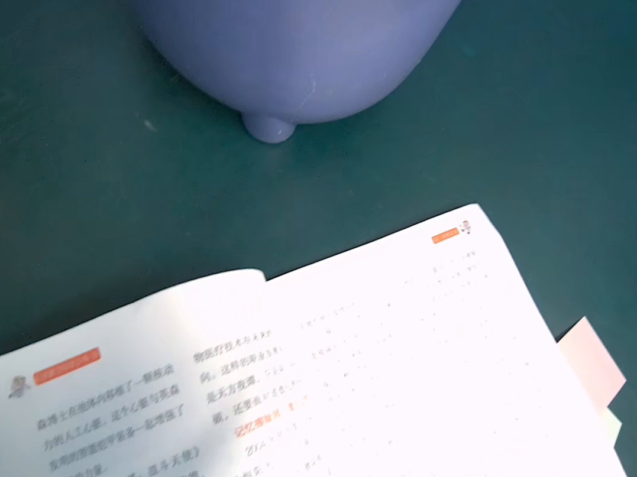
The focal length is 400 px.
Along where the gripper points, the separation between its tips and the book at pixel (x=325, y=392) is 3.6 inches.
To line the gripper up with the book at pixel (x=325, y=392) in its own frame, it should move 0.3 inches left and 2.8 inches down.
